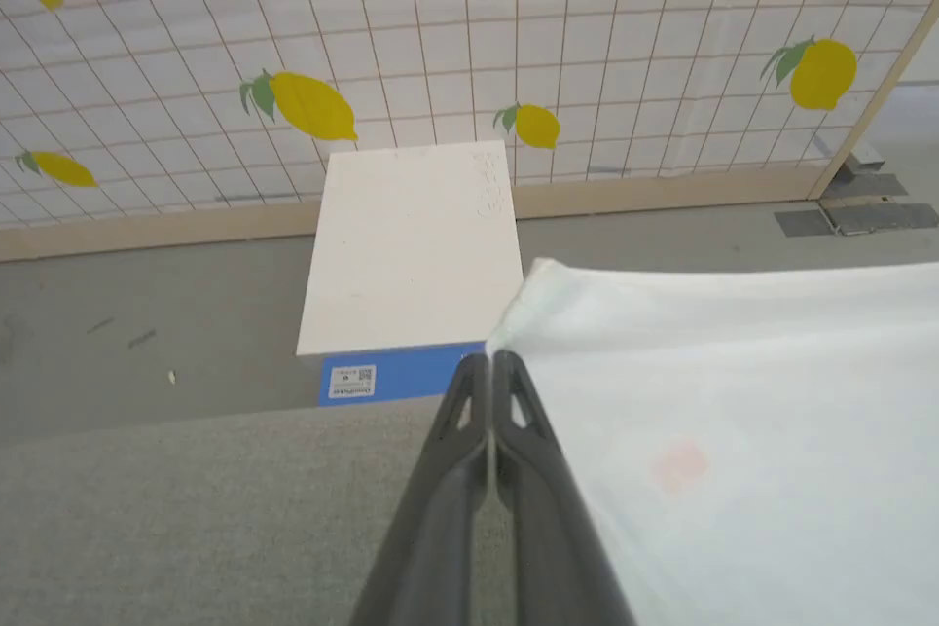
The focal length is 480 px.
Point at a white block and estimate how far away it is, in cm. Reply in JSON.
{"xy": [413, 243], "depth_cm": 52.6}
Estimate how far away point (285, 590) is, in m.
0.149
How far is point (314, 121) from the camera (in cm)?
57.2
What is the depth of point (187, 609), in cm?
14.7
